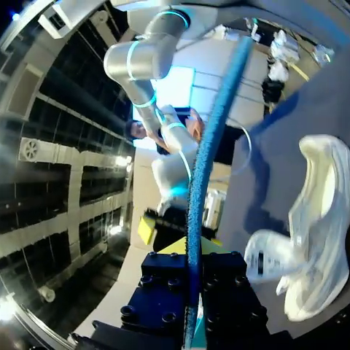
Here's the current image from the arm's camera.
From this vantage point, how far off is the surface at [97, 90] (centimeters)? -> That's 397.9 cm.
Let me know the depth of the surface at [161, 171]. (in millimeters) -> I'd say 405 mm.
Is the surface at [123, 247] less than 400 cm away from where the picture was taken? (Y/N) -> N
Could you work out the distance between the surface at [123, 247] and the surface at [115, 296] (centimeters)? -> 479.1 cm
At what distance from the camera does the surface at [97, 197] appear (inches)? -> Around 198.2 in.
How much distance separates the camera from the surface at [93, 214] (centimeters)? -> I'd estimate 486.6 cm.
